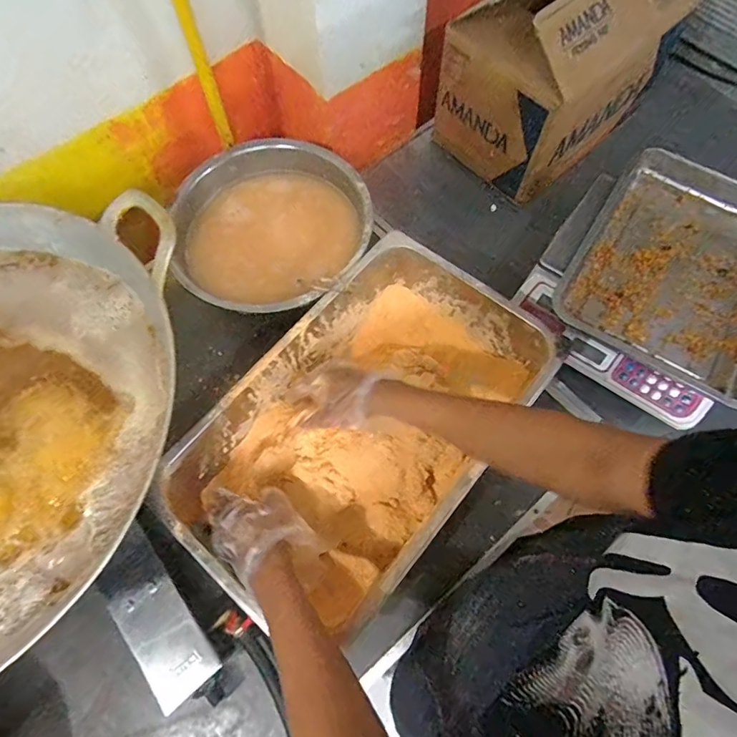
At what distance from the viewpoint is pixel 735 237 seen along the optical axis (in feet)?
2.493

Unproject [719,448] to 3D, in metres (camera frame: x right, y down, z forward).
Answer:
(0.235, 0.054, 0.315)

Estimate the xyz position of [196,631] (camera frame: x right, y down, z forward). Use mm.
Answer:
(-222, 340, 608)

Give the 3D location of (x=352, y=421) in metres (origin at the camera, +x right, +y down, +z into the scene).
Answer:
(-0.020, 0.067, 0.597)

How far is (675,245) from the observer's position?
75.9cm

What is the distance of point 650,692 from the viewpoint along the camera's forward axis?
260 millimetres

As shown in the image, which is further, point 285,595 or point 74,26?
point 74,26

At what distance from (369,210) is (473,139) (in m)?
0.279

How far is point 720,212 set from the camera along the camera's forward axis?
30.56 inches

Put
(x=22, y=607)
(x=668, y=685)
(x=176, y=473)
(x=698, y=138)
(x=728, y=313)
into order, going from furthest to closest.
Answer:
(x=698, y=138) > (x=728, y=313) > (x=176, y=473) > (x=22, y=607) > (x=668, y=685)

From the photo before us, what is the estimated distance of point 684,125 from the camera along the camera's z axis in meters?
1.059

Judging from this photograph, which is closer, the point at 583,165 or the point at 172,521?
the point at 172,521

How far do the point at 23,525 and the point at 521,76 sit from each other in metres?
0.885

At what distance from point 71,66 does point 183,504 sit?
0.681 metres

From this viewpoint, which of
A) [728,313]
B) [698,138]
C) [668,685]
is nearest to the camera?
[668,685]

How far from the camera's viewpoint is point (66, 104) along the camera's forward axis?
29.23 inches

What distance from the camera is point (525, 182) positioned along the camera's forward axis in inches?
34.76

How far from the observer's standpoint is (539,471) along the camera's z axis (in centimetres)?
45.3

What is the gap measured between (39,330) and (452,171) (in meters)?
0.764

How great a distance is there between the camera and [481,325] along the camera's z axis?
0.748 metres

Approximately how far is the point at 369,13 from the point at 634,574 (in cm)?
83.8

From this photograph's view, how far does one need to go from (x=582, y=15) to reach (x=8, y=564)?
99.4 cm

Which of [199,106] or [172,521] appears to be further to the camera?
[199,106]
